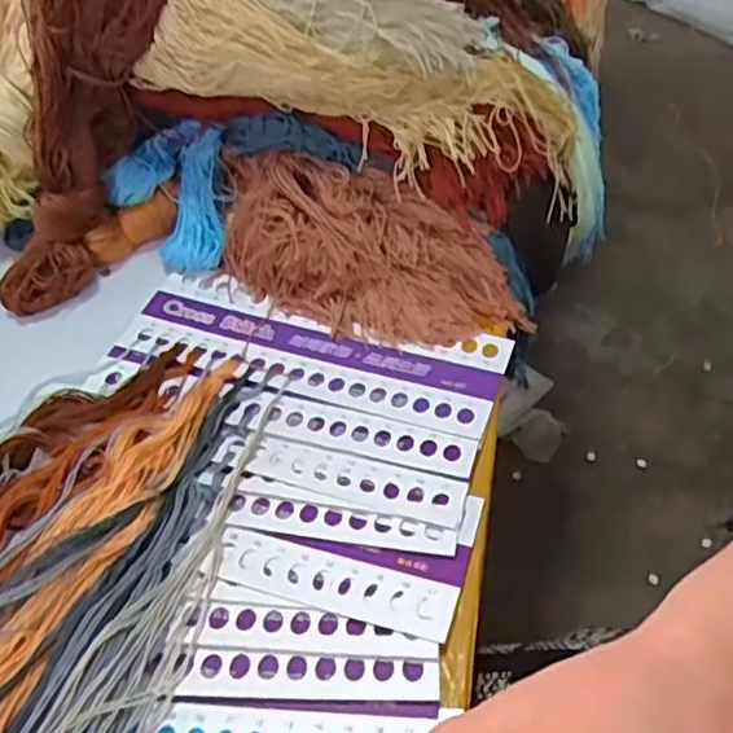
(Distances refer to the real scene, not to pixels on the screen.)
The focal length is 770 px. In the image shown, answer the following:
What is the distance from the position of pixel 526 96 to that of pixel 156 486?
1.041 feet

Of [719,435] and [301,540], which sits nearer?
[301,540]

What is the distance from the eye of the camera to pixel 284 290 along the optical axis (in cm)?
49.9

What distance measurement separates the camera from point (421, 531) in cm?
39.4

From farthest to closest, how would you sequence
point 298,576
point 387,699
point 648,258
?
point 648,258
point 298,576
point 387,699

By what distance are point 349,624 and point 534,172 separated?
0.294m

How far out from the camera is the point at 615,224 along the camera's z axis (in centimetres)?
131.5

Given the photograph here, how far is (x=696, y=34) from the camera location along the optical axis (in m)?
1.485

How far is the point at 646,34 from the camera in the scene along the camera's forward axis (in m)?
1.550

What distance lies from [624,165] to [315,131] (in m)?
1.010

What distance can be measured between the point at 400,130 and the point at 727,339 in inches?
37.00

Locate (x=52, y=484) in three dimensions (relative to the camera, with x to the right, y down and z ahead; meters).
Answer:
(-0.168, 0.063, 0.409)

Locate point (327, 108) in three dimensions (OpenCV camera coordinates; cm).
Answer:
(-2.4, -15.5, 45.9)

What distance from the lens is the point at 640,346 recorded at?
1224 mm

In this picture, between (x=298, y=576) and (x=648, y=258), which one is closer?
(x=298, y=576)

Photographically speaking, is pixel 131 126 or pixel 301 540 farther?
pixel 131 126

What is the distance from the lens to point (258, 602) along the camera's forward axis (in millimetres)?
373

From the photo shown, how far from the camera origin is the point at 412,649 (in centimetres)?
35.3

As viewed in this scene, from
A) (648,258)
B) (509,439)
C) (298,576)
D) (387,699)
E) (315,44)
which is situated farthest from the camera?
(648,258)

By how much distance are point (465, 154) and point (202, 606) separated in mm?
297

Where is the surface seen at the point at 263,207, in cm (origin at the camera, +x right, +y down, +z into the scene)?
(-6.6, -10.2, 49.0)

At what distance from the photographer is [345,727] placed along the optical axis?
338 millimetres

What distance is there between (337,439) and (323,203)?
15.1 centimetres
